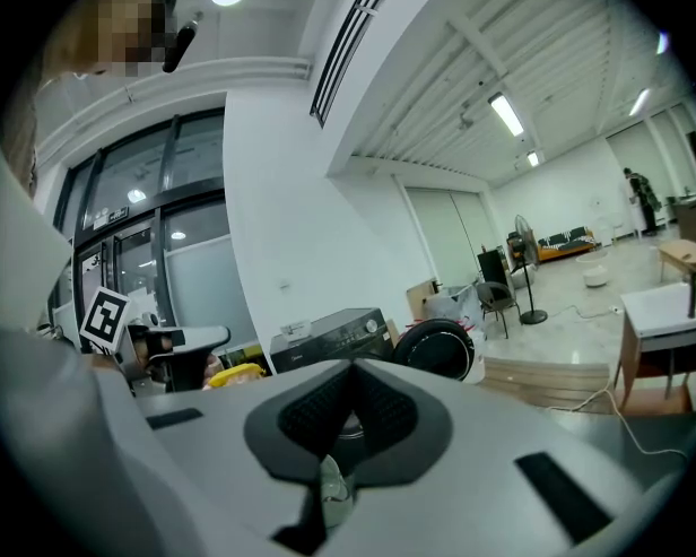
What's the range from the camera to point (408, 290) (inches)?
Depth: 80.2 in.
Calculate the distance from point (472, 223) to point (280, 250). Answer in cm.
Close to 419.8 cm.
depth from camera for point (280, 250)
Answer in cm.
I'd estimate 157.5 cm.
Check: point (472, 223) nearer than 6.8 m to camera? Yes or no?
Yes.
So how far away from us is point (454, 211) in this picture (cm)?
314.5 cm.
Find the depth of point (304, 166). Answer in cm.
179.4 cm, roughly.
